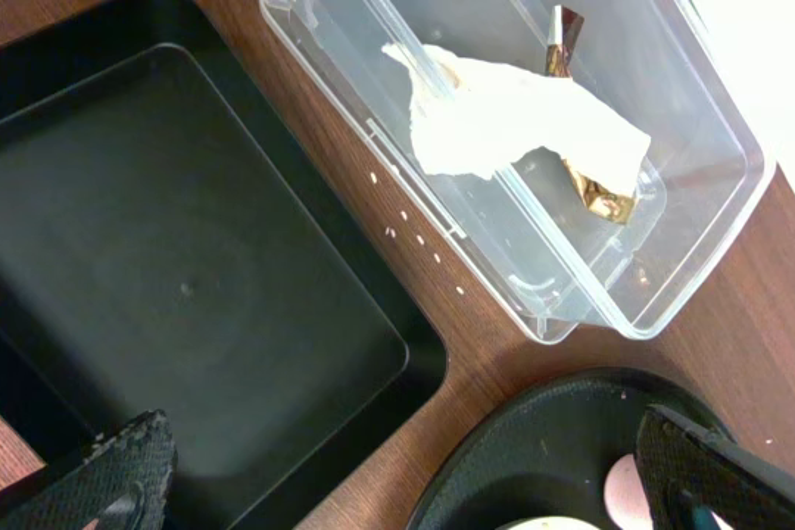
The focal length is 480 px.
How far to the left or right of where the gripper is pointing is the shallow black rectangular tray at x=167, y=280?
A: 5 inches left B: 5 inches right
A: 5 inches left
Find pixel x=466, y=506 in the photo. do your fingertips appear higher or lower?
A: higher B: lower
A: higher
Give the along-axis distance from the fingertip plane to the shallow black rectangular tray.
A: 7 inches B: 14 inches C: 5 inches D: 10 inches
A: 7 inches
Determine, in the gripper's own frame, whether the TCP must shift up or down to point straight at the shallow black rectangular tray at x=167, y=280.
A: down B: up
A: down
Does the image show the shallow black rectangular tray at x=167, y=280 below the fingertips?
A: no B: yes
A: no
